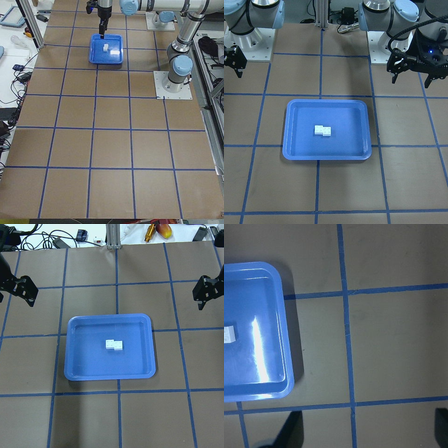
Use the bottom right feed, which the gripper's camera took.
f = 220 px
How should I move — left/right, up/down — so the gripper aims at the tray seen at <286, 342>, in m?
left by 0.137; up by 0.017
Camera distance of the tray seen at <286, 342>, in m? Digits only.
0.417
